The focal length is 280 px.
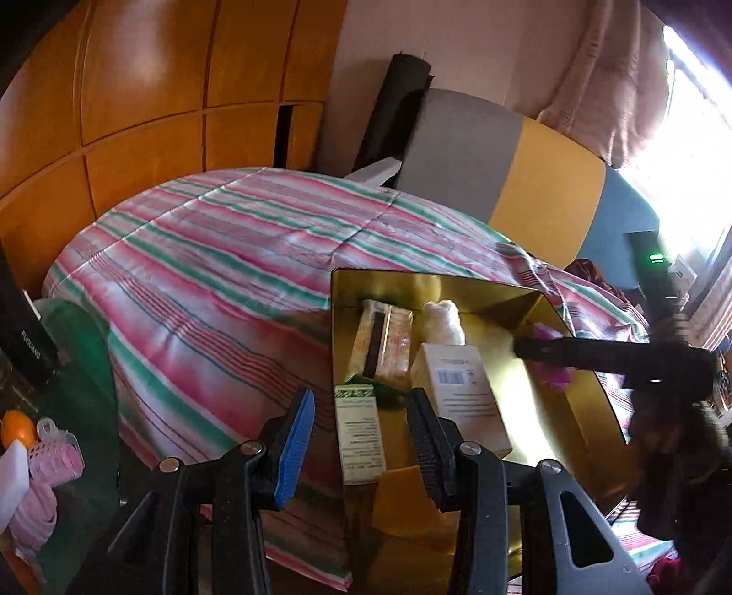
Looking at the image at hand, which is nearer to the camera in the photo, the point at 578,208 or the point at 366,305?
the point at 366,305

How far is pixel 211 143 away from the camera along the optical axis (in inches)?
25.19

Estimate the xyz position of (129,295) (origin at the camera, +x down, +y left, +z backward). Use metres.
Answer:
(-0.029, 0.274, -0.251)

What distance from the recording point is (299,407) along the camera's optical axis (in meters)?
0.097

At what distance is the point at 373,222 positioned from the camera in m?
0.459

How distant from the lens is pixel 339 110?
1.079 meters

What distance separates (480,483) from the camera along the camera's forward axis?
0.063 metres

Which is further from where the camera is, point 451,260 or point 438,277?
point 451,260

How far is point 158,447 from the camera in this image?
160 mm

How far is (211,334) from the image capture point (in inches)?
9.60

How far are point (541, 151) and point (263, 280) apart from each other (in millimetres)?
1021

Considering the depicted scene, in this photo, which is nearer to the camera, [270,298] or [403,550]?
[403,550]

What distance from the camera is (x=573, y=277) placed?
52.0 centimetres

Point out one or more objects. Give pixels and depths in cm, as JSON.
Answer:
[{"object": "slimmer green-topped carton", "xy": [359, 430], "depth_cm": 17.3}, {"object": "striped cloth", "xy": [220, 256], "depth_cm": 32.9}, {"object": "larger white carton", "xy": [462, 398], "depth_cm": 17.8}]

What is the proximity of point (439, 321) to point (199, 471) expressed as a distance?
9.30 inches

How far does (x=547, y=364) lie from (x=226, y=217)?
47.3 cm

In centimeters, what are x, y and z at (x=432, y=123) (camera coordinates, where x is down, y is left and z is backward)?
(-71.0, -26.1, -81.8)

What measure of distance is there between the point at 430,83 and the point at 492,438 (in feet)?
4.206
